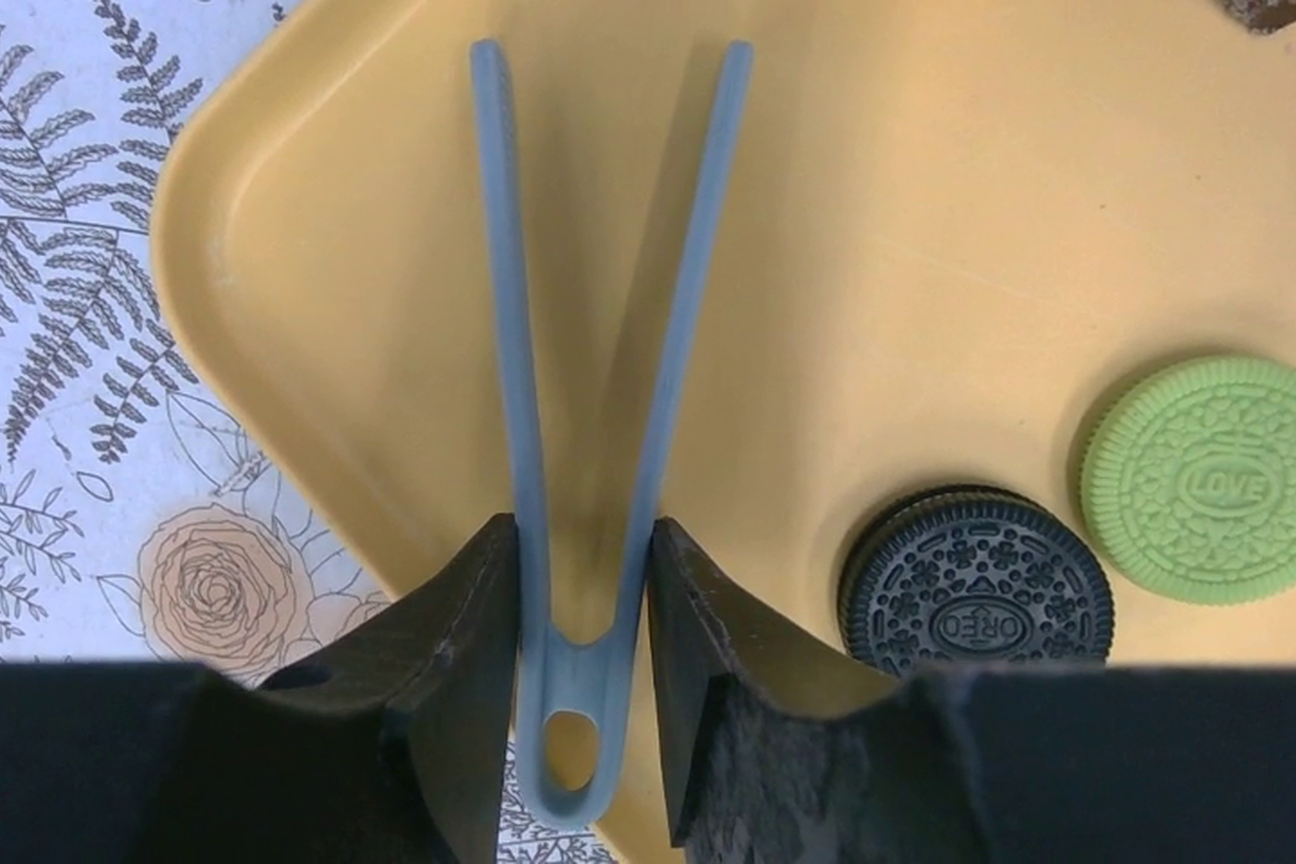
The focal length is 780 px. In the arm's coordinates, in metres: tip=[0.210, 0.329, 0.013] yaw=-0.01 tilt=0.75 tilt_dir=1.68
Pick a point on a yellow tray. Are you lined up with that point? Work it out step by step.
Yellow tray: pixel (1034, 211)
Where the gripper would land if it went straight down: (587, 531)
Offset right in the image ≈ 0.080 m
Offset up in the image ≈ 0.059 m
Image right, in the arm's axes = (cos(yaw), sin(yaw)) = (cos(-0.01), sin(-0.01)) = (1.000, -0.010)
Image up, in the arm's axes = (-sin(yaw), cos(yaw)) = (0.010, 1.000)
Move = offset right × image right + offset up × image up = 0.080 × (1.000, -0.010) + 0.059 × (0.010, 1.000) = (0.081, 0.058) m
New position = tip + move = (0.210, 0.329) + (0.081, 0.058) = (0.291, 0.387) m
Distance to move = √(0.081² + 0.058²) = 0.100 m
Lined up (within 0.02 m)? 0.100 ≥ 0.02, so no
